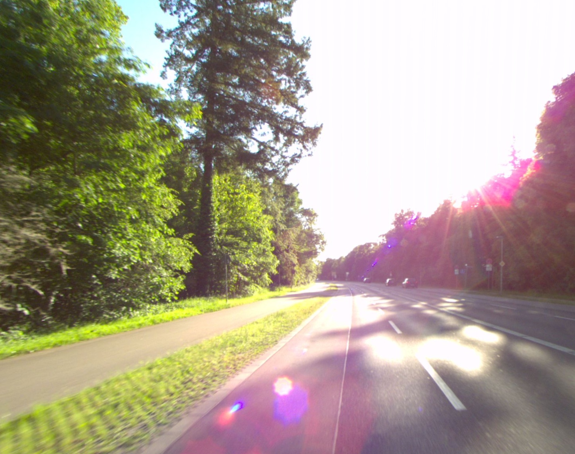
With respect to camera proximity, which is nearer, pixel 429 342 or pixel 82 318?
pixel 429 342

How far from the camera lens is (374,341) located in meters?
9.04

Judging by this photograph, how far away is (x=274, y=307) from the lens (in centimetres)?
2155

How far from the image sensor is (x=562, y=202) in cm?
2113

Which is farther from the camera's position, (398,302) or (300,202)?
(300,202)

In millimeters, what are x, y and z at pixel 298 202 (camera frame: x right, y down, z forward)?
(2728, -4242, 69059)

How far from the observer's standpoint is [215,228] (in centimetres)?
2525

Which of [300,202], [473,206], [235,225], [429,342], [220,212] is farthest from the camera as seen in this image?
[300,202]

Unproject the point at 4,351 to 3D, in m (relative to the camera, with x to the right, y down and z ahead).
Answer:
(-6.22, 2.89, 9.20)

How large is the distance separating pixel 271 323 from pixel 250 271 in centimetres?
2042

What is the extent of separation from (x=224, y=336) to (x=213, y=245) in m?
14.9

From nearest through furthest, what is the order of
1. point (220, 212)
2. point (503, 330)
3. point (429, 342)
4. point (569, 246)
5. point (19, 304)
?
point (429, 342), point (503, 330), point (19, 304), point (569, 246), point (220, 212)

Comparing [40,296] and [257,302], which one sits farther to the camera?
[257,302]

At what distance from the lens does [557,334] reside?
8.07 m

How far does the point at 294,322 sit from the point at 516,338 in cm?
807

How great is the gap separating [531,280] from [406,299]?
47.2ft

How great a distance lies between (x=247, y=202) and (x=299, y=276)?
1038 inches

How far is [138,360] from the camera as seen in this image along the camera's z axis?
8.09 meters

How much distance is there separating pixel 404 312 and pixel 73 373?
518 inches

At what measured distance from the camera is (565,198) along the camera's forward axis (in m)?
21.8

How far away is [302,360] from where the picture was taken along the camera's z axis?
7432 millimetres

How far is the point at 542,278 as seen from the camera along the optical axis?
2680 cm

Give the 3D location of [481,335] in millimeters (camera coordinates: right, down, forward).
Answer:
(5280, 2912, 8685)
